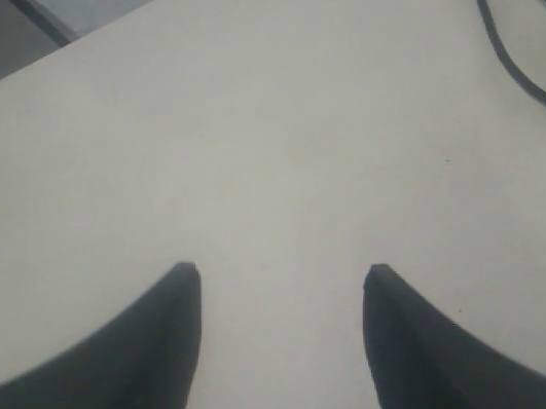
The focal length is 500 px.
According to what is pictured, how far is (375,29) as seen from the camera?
44.0cm

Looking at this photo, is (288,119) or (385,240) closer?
(385,240)

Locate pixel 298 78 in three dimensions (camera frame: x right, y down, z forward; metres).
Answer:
(0.023, -0.113, 0.449)

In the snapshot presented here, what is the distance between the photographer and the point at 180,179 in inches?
17.73

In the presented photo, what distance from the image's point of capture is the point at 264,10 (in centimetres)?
51.2

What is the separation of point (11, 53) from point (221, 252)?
2.350 meters

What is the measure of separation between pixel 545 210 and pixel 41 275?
407 millimetres

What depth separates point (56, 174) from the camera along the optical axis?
0.521m

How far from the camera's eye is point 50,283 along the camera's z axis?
0.454 metres

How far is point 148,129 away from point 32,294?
0.179m

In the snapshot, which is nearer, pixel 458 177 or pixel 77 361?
pixel 77 361

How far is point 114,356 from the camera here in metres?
0.077

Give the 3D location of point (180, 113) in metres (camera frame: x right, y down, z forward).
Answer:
(-0.090, -0.089, 0.491)

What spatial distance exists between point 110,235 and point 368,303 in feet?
1.228

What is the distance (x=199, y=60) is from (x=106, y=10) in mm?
533

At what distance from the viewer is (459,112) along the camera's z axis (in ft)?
1.210

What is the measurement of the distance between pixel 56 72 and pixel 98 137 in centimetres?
14.9

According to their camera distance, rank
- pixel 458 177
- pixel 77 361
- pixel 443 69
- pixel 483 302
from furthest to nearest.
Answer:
pixel 443 69, pixel 458 177, pixel 483 302, pixel 77 361

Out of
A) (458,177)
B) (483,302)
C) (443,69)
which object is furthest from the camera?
(443,69)

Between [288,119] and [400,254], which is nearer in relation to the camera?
[400,254]

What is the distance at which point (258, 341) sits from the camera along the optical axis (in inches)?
13.85

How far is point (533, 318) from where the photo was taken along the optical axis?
289mm

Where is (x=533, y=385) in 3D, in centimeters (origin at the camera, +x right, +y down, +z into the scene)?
(3.4, 2.4, 6.8)
